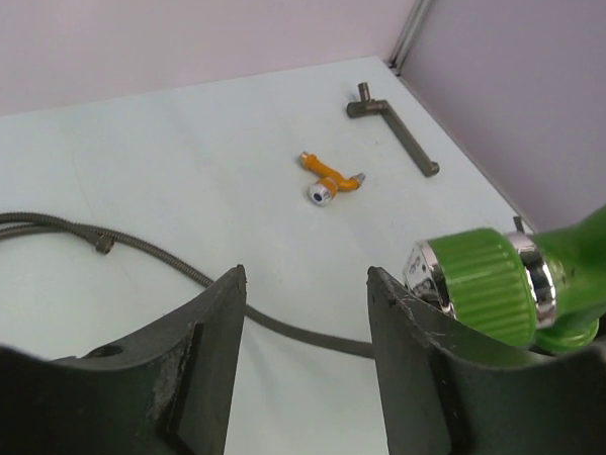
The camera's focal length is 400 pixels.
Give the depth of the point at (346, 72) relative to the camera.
85.3 cm
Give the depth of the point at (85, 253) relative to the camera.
51.7 cm
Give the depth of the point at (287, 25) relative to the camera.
72.3 cm
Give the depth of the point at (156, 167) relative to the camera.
61.3 cm
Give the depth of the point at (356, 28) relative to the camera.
81.5 cm
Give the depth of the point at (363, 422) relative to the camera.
47.8 cm
